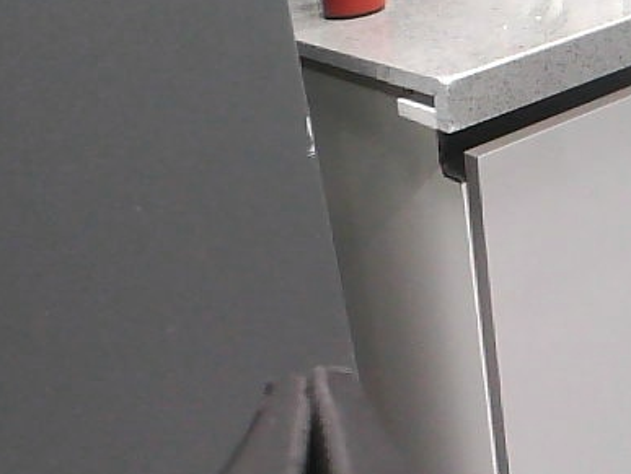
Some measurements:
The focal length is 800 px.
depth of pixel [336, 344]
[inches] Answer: 21.7 in
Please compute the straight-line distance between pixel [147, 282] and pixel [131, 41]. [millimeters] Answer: 136 mm
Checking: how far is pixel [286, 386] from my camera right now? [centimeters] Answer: 11.0 cm
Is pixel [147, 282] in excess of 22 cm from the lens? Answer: yep
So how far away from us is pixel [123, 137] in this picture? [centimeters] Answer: 43.0 cm
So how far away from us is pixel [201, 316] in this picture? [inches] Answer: 19.1 in
